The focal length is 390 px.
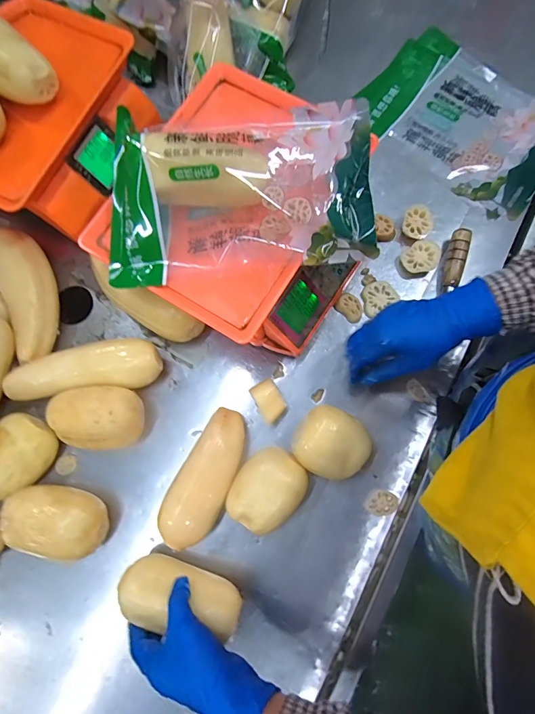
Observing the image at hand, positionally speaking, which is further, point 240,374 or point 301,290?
point 240,374

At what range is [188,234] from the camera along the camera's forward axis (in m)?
0.444

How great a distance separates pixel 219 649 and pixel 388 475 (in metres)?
0.265

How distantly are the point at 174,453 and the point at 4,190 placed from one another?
38.9cm

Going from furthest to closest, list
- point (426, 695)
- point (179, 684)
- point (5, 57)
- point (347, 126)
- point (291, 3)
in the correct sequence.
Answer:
point (426, 695)
point (291, 3)
point (5, 57)
point (347, 126)
point (179, 684)

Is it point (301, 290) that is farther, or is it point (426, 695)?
point (426, 695)

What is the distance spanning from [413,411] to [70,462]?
45.8 cm

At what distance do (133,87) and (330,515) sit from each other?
25.13 inches

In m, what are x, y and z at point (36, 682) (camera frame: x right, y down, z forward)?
(-0.273, 0.384, 0.458)

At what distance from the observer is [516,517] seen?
0.194 metres

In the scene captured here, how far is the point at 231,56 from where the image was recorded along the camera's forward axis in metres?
0.567

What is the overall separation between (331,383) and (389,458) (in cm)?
12.0

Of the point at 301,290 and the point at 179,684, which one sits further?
the point at 301,290

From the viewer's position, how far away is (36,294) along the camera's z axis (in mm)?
508

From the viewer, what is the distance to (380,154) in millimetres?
588

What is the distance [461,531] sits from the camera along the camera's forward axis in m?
0.223

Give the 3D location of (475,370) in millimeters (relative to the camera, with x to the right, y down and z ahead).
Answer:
(223, 15, 415)

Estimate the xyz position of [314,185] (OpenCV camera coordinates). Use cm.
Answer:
(4.6, -16.9, 38.1)

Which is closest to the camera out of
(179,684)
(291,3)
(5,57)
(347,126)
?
(179,684)

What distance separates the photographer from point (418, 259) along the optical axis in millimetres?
539

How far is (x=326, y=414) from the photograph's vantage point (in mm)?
451

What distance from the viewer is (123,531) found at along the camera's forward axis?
0.492 m

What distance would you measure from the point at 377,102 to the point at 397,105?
0.031 meters
